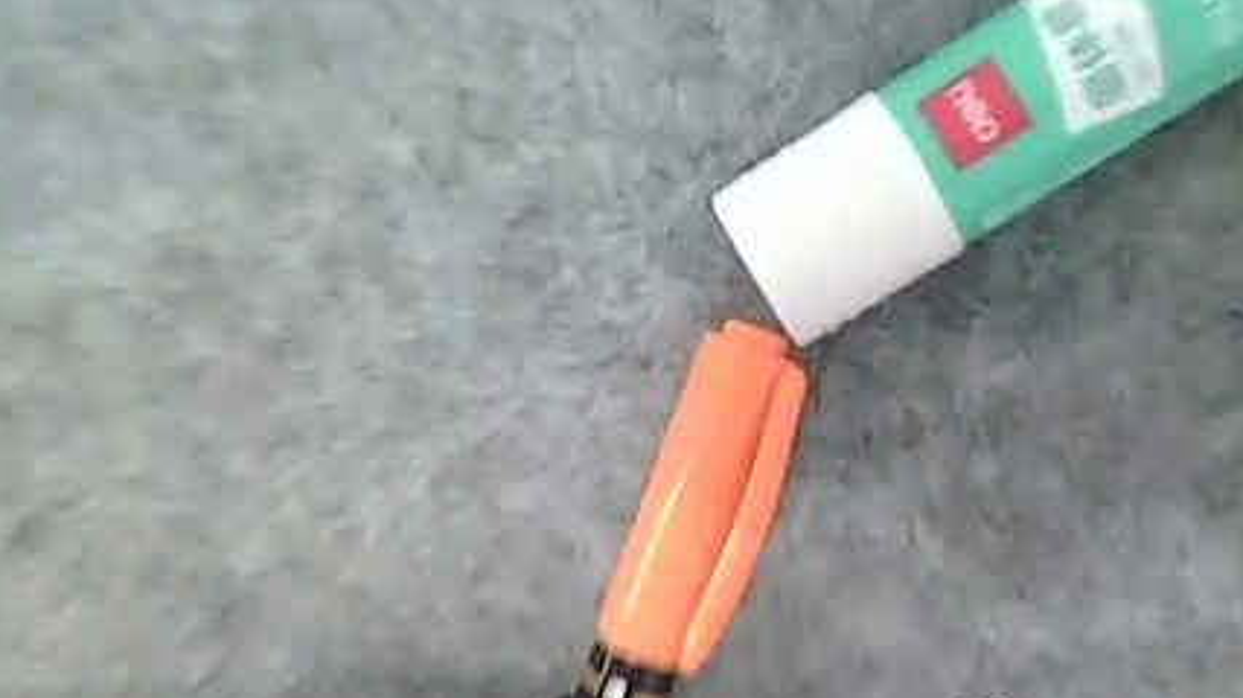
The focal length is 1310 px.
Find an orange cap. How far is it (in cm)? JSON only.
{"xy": [708, 501], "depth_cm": 15.5}
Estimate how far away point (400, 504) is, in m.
0.170
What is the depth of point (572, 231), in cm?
16.3
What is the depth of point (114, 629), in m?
0.176
